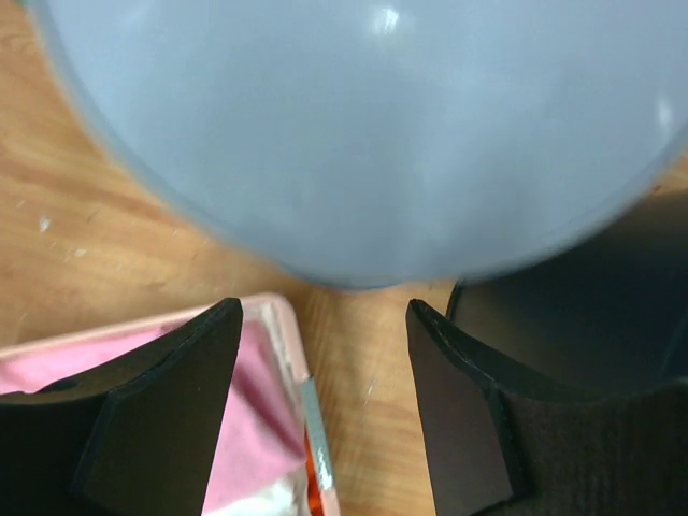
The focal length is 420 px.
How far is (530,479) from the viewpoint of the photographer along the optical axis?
60 millimetres

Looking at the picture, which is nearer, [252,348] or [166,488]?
[166,488]

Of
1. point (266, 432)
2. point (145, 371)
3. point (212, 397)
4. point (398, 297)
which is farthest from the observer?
point (398, 297)

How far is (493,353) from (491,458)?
0.031 metres

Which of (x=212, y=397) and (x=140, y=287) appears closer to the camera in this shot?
(x=212, y=397)

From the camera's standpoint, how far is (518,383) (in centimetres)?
7.7

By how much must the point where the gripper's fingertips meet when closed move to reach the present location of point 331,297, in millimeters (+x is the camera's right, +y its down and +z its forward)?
(-2, 18, 227)

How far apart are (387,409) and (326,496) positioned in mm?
103

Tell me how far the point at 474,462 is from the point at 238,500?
11.40 inches

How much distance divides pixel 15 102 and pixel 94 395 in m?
0.435

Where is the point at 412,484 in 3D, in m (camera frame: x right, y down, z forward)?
(0.064, 0.207, 0.376)

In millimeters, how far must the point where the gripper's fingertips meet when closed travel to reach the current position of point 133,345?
211

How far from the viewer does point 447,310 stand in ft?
1.211

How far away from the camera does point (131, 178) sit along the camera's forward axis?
37.6 cm

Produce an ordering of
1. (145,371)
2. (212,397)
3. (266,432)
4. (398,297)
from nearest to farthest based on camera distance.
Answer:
(145,371)
(212,397)
(266,432)
(398,297)

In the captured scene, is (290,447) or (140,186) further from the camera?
(140,186)

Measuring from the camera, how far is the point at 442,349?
0.326 feet

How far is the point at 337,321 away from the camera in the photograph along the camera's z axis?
37.6 centimetres

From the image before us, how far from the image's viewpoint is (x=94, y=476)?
0.063 m

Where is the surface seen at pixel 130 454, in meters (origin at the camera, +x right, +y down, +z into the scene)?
(-0.036, 0.034, 0.072)

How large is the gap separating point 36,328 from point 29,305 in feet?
0.070

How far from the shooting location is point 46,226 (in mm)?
377

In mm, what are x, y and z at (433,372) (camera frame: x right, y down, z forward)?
(24, 30, 108)

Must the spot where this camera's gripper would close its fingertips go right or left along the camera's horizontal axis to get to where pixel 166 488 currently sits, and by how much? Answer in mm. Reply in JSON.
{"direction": "left", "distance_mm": 30}

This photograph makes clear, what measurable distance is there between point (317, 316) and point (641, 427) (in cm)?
34.2

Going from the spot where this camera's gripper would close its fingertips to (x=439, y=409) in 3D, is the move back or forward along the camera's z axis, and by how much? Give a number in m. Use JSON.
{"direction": "back", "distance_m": 0.045}

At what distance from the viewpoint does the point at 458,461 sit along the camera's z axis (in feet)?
0.286
